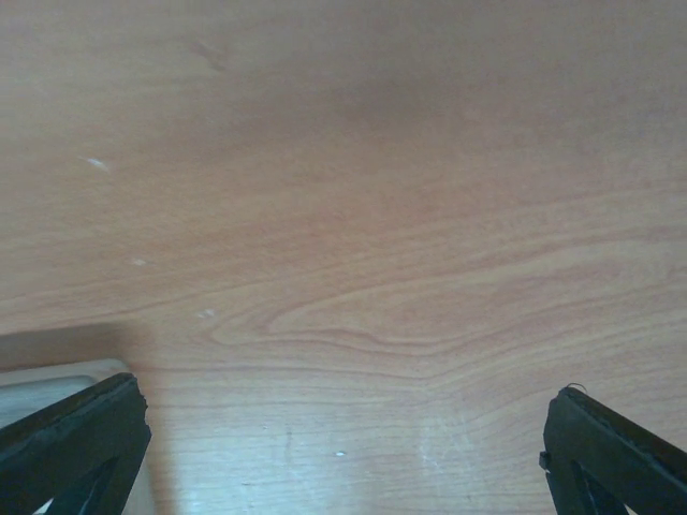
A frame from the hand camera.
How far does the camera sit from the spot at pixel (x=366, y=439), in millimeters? 194 millimeters
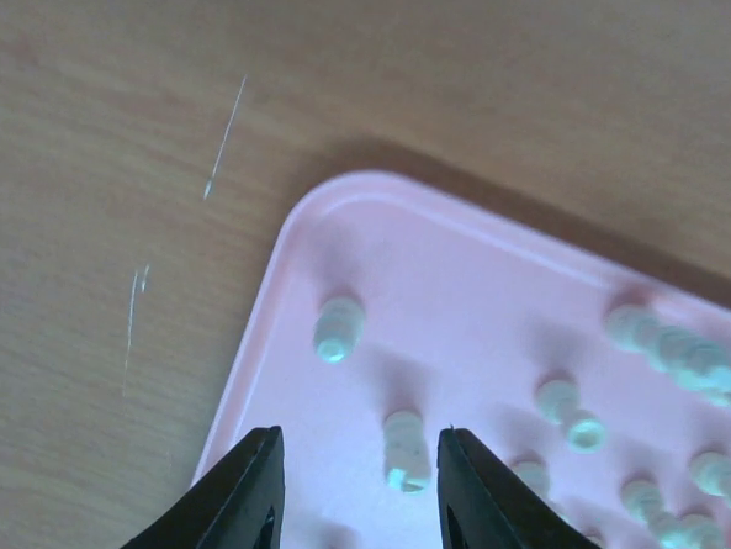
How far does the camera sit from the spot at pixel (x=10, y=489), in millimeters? 208 millimeters
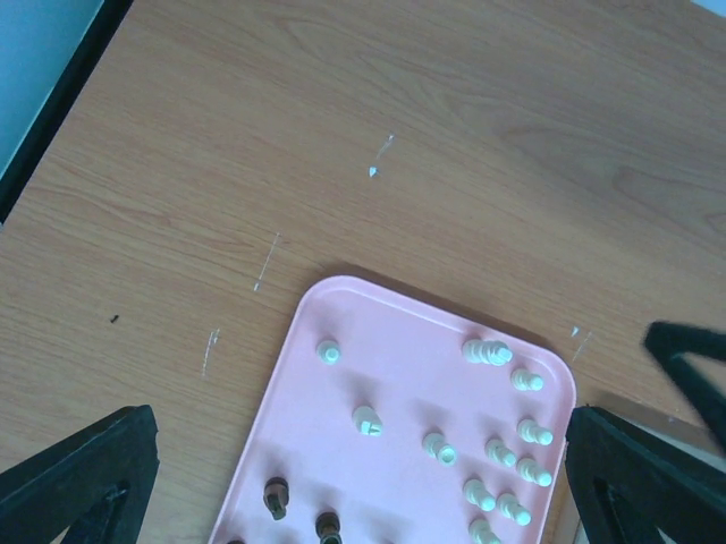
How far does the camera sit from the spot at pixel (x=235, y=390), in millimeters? 312 millimeters
